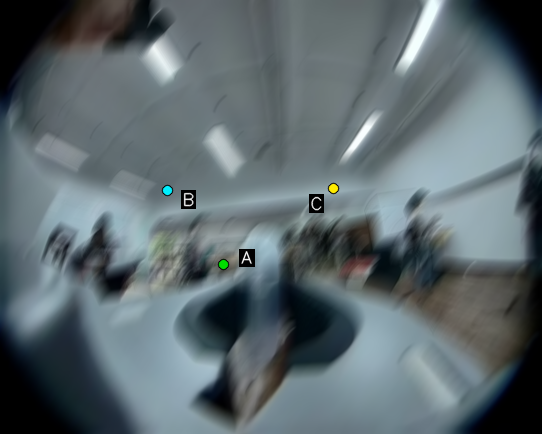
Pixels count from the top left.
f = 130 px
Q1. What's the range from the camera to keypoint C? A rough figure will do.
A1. 367 centimeters

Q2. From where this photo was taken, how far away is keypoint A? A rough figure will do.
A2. 257 centimeters

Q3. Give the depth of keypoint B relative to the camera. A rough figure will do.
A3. 420 centimeters

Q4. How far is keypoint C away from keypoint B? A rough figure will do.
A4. 606 centimeters

